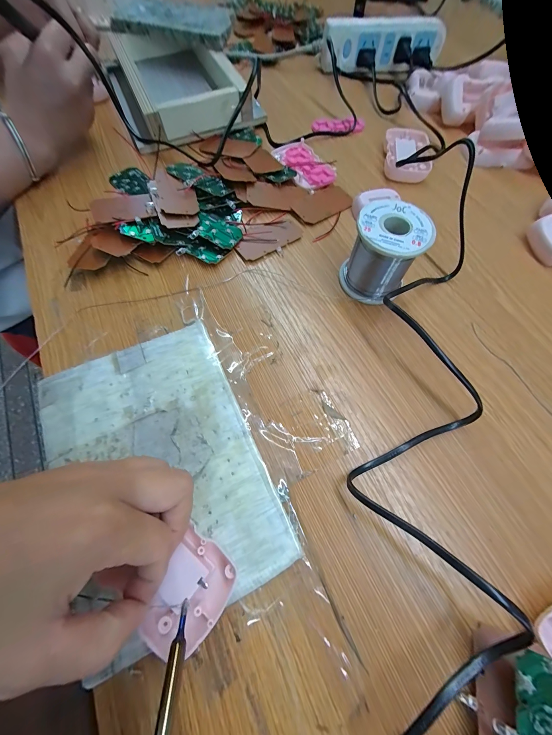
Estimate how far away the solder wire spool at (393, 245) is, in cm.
24.6
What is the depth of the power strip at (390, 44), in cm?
42.2
